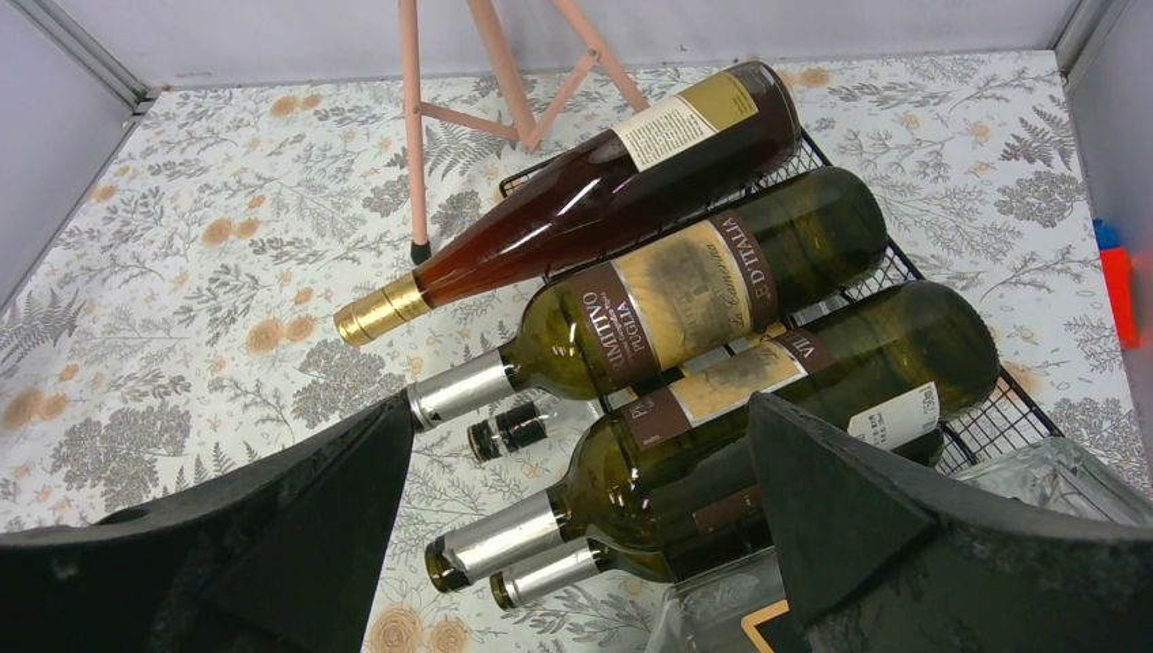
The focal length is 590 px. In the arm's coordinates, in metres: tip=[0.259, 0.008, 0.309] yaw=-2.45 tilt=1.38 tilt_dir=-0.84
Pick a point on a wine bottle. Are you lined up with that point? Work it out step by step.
Wine bottle: pixel (887, 366)
Where the gripper would land if it went straight down: (649, 521)
Error right in the image ~ 0.116 m
Error up in the image ~ 0.061 m
Image right, in the arm's axes = (cos(yaw), sin(yaw)) = (cos(-2.45), sin(-2.45)) = (-0.770, -0.638)
Image up, in the arm's axes = (-sin(yaw), cos(yaw)) = (0.638, -0.770)
Move = error right * image right + error up * image up = 0.116 * (-0.770, -0.638) + 0.061 * (0.638, -0.770) = (-0.050, -0.121) m
Goal = tip + move = (0.259, 0.008) + (-0.050, -0.121) = (0.209, -0.113) m
Distance to move = sqrt((-0.050)**2 + (-0.121)**2) = 0.131 m
Lined up (within 0.02 m)? 0.131 >= 0.02, so no
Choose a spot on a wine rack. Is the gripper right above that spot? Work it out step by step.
Wine rack: pixel (998, 427)
Where the gripper would land if it went straight down: (649, 521)
Error right in the image ~ 0.232 m
Error up in the image ~ 0.083 m
Image right, in the arm's axes = (cos(yaw), sin(yaw)) = (cos(-2.45), sin(-2.45)) = (-0.770, -0.638)
Image up, in the arm's axes = (-sin(yaw), cos(yaw)) = (0.638, -0.770)
Move = error right * image right + error up * image up = 0.232 * (-0.770, -0.638) + 0.083 * (0.638, -0.770) = (-0.126, -0.212) m
Goal = tip + move = (0.259, 0.008) + (-0.126, -0.212) = (0.133, -0.204) m
Distance to move = sqrt((-0.126)**2 + (-0.212)**2) = 0.247 m
Lined up (within 0.02 m)? 0.247 >= 0.02, so no
